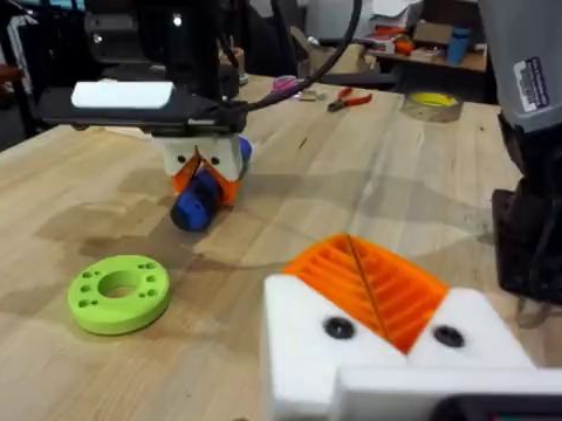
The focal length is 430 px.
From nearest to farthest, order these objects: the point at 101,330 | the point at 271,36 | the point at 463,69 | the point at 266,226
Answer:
the point at 101,330
the point at 266,226
the point at 271,36
the point at 463,69

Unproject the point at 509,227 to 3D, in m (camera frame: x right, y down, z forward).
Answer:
(0.246, 0.019, 0.483)

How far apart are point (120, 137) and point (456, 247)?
53.4 cm

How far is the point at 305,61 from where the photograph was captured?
5.136ft

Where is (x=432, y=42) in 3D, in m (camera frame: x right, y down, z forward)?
(0.681, -0.759, 2.002)

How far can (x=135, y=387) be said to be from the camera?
1.020 feet

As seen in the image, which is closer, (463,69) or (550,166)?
(550,166)

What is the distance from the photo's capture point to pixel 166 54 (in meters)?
0.356

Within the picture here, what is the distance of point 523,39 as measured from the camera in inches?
14.45

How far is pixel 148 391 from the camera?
12.20 inches

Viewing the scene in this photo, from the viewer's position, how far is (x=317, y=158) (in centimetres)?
65.7

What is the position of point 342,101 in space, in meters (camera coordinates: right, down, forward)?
(0.121, -0.218, 0.866)

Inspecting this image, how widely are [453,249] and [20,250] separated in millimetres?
469

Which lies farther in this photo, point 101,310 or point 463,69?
point 463,69

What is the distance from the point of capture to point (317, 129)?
75.7 centimetres

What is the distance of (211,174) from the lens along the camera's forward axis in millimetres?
488

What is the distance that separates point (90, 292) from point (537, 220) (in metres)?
0.441

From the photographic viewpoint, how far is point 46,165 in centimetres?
60.2

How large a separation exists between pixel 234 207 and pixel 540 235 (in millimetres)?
329

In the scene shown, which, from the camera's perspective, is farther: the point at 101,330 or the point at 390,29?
the point at 390,29

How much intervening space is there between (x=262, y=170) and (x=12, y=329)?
1.234ft

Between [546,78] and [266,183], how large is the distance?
12.88 inches

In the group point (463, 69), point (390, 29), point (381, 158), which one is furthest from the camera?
point (390, 29)
